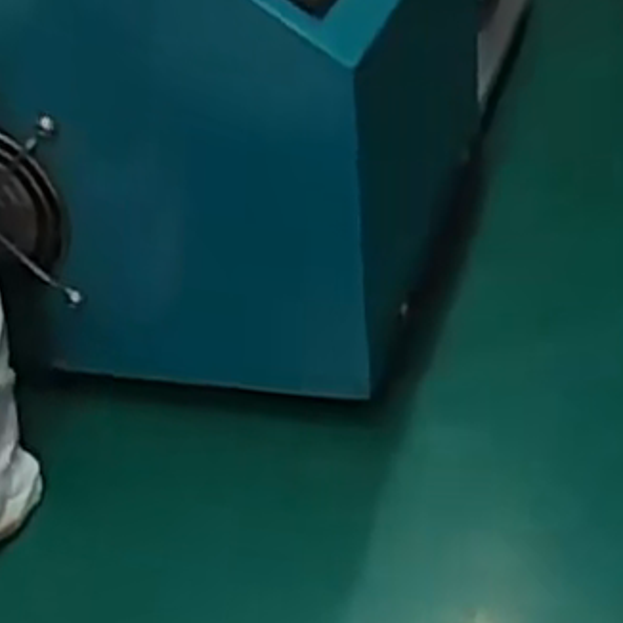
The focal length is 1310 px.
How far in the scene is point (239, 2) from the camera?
506 millimetres

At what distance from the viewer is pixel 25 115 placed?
0.636m

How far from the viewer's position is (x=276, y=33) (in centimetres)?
50.9

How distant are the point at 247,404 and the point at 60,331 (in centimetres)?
9.4

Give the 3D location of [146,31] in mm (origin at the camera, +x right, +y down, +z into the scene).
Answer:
(-71, -120, 555)

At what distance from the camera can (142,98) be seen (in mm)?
608

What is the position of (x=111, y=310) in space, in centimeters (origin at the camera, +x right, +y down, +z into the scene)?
(-9.2, 0.0, 59.8)

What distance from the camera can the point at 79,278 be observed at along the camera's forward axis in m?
0.589

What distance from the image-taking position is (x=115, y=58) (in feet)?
1.916

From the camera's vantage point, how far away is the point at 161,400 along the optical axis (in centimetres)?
60.0

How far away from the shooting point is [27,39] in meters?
0.589

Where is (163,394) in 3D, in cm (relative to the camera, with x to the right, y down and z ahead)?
(-6.8, 3.8, 59.9)

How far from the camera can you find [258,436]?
58.8 centimetres
